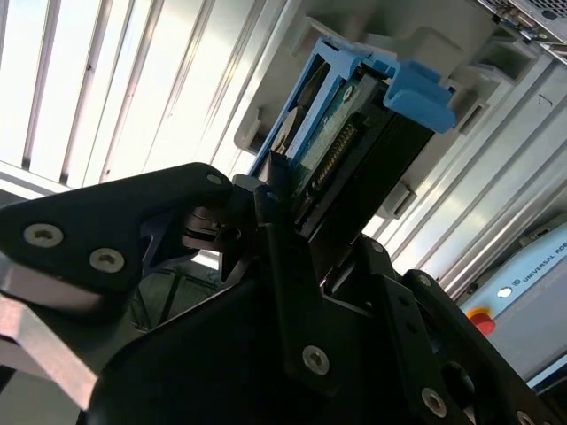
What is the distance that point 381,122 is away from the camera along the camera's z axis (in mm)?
94

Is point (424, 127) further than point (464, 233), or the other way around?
point (464, 233)

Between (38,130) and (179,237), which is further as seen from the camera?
(38,130)

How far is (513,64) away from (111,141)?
15.60 inches

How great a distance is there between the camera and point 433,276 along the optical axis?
0.476 metres

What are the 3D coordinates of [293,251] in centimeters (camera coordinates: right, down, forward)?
(0.3, 1.0, 9.2)

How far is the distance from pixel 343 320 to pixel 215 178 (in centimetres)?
5.7

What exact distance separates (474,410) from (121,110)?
376 mm

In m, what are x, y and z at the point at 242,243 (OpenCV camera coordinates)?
(-0.013, 0.011, 0.113)

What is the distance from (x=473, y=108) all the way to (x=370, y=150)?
0.296 m

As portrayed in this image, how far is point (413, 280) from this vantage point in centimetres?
11.7

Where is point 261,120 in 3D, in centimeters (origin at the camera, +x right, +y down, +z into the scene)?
(-2.0, -9.1, 35.7)

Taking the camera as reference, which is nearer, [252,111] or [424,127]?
[424,127]

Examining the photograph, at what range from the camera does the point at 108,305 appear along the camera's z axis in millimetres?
65

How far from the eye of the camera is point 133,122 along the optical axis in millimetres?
363

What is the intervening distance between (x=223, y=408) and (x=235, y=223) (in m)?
0.062

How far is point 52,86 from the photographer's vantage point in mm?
344

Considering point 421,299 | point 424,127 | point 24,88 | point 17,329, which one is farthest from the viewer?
point 24,88

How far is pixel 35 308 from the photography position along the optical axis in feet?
0.208

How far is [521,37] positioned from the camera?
316mm

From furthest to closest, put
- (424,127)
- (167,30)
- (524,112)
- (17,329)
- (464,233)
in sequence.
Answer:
(464,233) → (524,112) → (167,30) → (424,127) → (17,329)

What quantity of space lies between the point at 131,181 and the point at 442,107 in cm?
8.0

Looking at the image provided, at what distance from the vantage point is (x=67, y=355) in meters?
0.060
